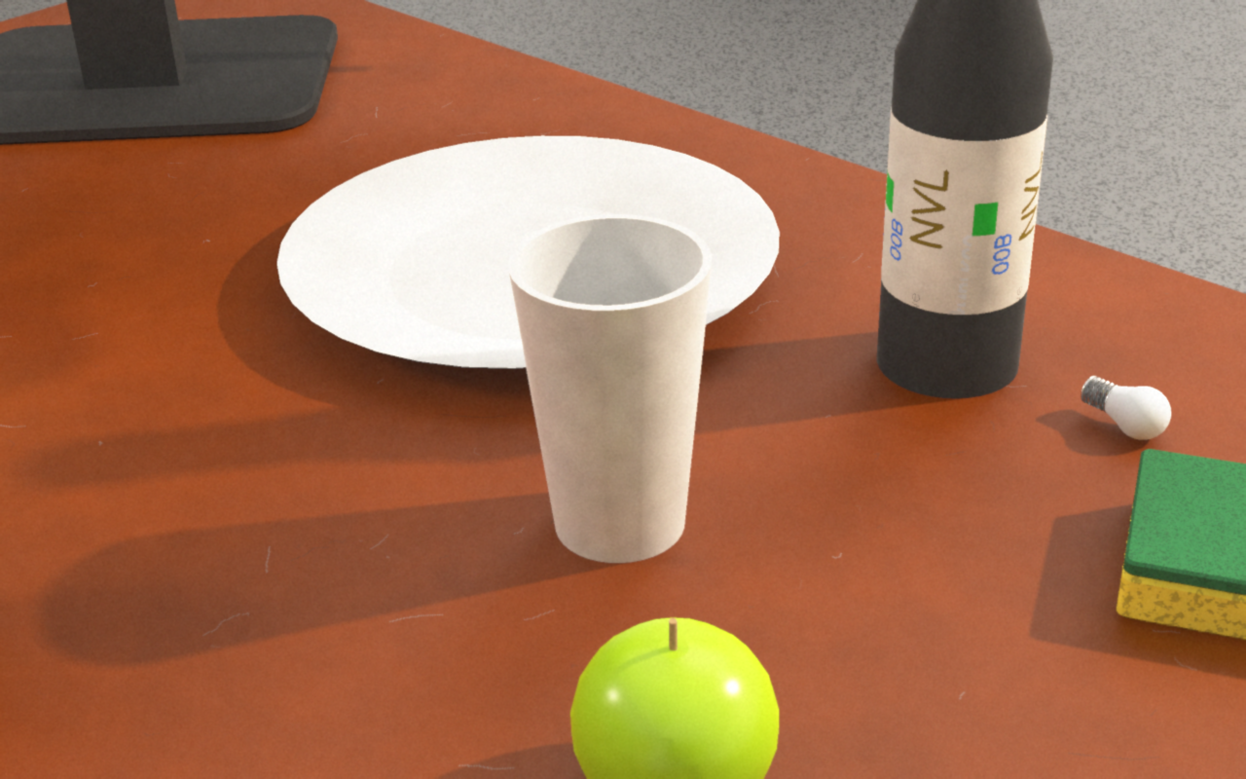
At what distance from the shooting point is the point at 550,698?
0.551m

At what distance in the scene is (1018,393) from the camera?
27.49 inches

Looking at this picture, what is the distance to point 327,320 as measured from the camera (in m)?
0.729

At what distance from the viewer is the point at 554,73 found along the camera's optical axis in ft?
3.325

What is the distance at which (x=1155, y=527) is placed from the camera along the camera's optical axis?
1.896ft

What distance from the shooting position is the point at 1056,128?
271.5 cm

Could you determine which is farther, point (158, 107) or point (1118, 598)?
point (158, 107)

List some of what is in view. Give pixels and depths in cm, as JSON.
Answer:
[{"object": "bulb", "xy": [1129, 407], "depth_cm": 65.7}, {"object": "plate", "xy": [461, 225], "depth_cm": 83.6}]

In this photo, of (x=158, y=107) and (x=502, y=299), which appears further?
(x=158, y=107)

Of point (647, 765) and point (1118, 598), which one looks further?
point (1118, 598)

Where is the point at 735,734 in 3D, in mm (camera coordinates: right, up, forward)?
(32, -97, 474)

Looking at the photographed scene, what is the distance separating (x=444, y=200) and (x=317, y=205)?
0.065 m

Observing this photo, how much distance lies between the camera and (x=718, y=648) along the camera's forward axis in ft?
1.599

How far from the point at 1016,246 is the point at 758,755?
27.1cm

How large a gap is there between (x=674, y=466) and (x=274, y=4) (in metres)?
0.660

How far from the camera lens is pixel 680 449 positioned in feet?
1.946

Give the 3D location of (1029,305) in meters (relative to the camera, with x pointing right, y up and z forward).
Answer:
(0.183, 0.038, 0.760)

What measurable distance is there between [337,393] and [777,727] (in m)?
0.294
